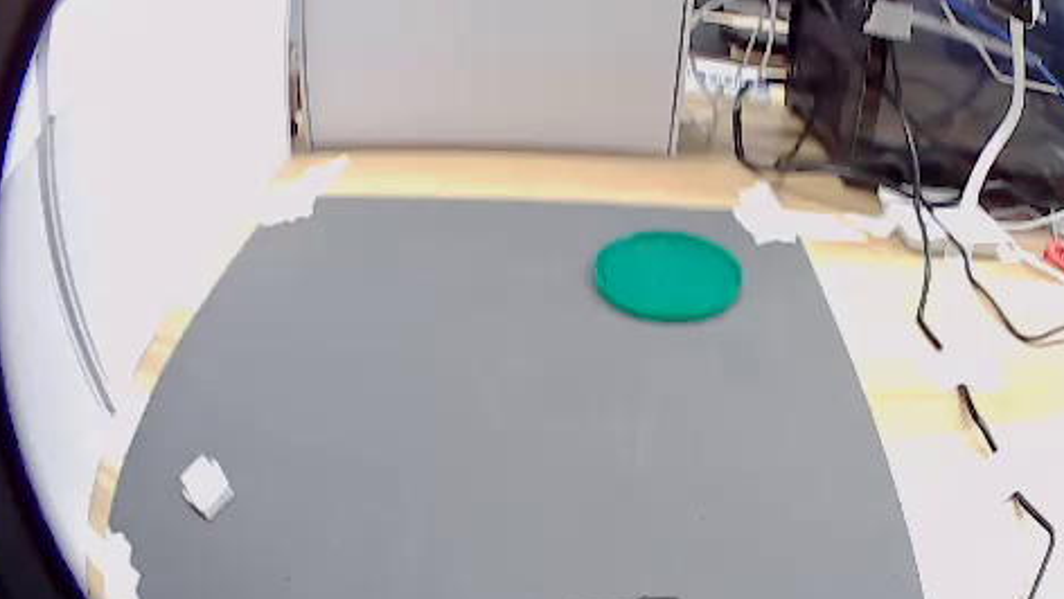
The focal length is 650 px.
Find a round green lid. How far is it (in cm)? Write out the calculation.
Pixel: (668, 273)
Opposite edges: (596, 276), (742, 276)
Size in the image = 742 − 596 = 146 px
Actual size ≈ 8.6 cm
Distance = focal length × actual size / size in the image = 650 × 8.6 / 146 = 38.3 cm
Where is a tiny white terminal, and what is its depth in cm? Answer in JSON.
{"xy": [204, 489], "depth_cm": 19.6}
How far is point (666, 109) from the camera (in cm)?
51.2
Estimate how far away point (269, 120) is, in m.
0.46
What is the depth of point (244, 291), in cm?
33.7
